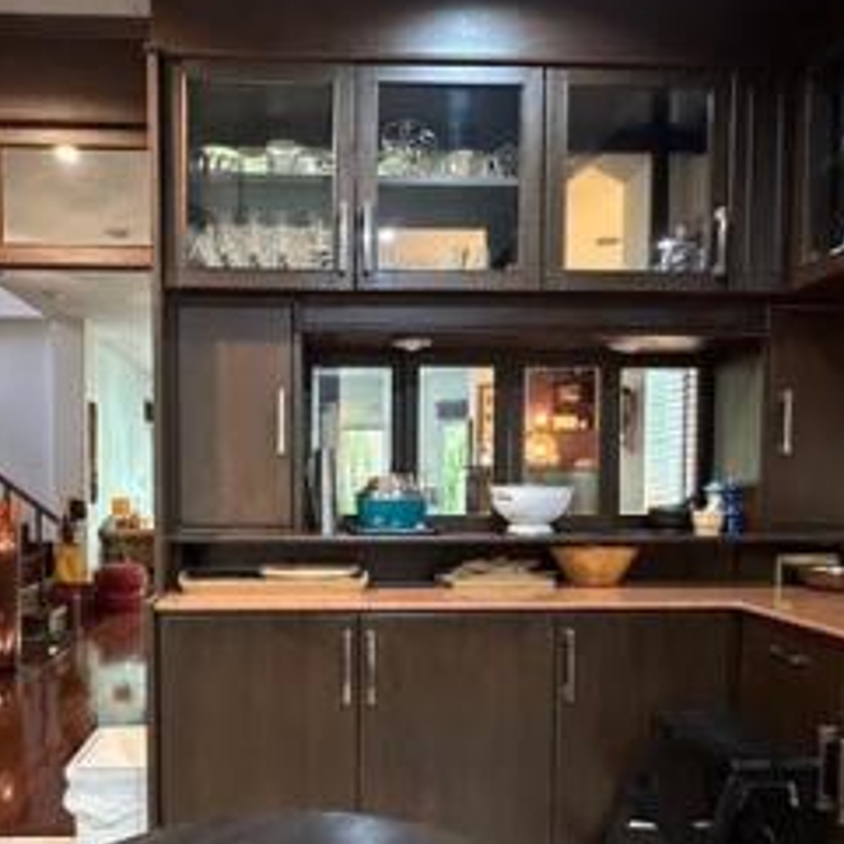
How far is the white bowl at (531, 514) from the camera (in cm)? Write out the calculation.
Opposite edges: (491, 502), (572, 502)
Actual span: about 26.9 cm
Apparent span = 572 - 491 = 81 px
Focal length: about 850 px
Depth = focal length * actual span / apparent span = 850 * 26.9 / 81 = 282.3 cm
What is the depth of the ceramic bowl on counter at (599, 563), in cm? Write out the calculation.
Opposite edges: (552, 554), (638, 554)
Actual span: about 28.4 cm
Apparent span = 638 - 552 = 86 px
Depth = focal length * actual span / apparent span = 850 * 28.4 / 86 = 280.7 cm
